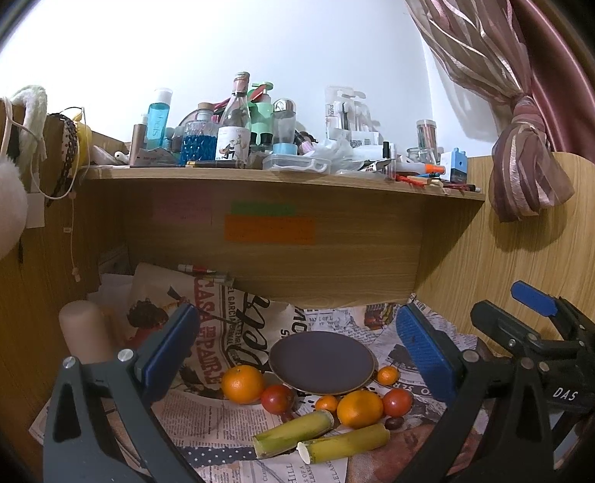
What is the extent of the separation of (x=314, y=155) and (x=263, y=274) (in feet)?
1.016

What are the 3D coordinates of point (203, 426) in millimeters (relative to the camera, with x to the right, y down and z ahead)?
(-124, 247, 223)

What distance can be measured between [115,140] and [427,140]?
0.731 meters

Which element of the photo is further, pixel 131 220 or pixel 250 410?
pixel 131 220

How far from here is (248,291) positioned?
0.550m

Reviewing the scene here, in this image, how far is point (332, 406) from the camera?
272 millimetres

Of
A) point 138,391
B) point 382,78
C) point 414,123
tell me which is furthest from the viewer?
point 414,123

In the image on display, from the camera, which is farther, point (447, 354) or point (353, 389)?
point (353, 389)

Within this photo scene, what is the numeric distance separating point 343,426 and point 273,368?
15.6 centimetres

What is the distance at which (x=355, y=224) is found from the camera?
1.852 feet

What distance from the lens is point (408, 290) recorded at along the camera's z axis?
629 mm

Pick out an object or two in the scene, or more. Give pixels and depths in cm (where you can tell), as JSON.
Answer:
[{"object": "small dark fruit", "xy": [394, 422], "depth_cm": 23.8}, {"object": "empty dark round plate", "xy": [323, 361], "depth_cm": 40.9}, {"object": "wooden shelf", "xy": [283, 178], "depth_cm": 30.2}, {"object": "beige cylinder", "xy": [85, 335]}]

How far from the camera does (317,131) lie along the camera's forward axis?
52.2 centimetres

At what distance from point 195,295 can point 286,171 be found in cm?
28.0

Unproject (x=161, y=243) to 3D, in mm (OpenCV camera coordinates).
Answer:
(-320, 5, 488)

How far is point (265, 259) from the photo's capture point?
543mm

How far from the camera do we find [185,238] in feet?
1.637

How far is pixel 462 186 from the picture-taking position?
367 mm
